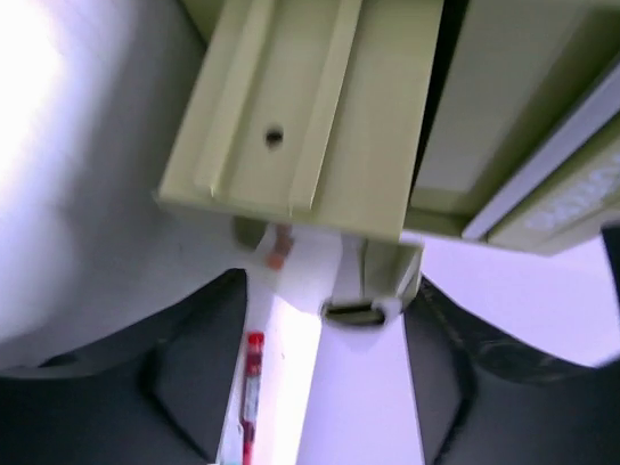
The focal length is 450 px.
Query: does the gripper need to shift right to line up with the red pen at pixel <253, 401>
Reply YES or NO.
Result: NO
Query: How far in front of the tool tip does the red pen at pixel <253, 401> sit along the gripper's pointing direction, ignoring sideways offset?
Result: 0.5 inches or so.
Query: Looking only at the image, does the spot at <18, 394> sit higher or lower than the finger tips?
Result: The spot at <18, 394> is lower in the image.
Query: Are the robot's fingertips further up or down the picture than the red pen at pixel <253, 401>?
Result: In the picture, the robot's fingertips appear further up.
